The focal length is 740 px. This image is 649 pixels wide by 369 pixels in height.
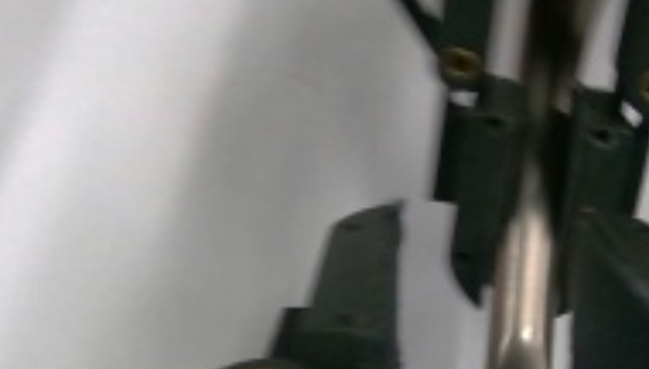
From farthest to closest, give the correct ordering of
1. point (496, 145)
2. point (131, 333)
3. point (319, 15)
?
point (319, 15) → point (131, 333) → point (496, 145)

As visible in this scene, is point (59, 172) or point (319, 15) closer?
point (59, 172)

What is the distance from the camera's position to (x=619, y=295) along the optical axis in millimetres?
82

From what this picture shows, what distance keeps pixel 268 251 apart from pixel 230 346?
0.026 meters

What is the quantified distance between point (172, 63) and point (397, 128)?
70mm

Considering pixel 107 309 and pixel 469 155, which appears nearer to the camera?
pixel 469 155

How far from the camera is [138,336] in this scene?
0.180 meters

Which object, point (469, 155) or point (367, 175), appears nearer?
point (469, 155)

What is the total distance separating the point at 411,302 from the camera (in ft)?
0.576

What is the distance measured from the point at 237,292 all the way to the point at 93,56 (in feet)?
0.302

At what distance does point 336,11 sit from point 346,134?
4.8cm

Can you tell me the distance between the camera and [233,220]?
195 mm

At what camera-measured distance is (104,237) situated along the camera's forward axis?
0.196 meters

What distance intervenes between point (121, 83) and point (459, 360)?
0.126 meters

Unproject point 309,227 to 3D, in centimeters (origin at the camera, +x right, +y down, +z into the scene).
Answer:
(-0.3, 1.1, 19.1)

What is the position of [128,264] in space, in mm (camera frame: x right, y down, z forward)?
(-48, 20, 191)

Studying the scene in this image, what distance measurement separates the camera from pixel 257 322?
17.8 cm

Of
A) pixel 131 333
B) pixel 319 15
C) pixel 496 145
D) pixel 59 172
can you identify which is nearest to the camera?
pixel 496 145

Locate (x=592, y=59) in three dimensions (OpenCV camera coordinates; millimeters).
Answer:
(78, -37, 210)

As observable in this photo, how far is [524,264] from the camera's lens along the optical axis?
0.395 feet

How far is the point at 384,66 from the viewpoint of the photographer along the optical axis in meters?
0.219

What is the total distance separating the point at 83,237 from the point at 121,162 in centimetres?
2.4

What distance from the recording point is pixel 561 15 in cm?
13.4
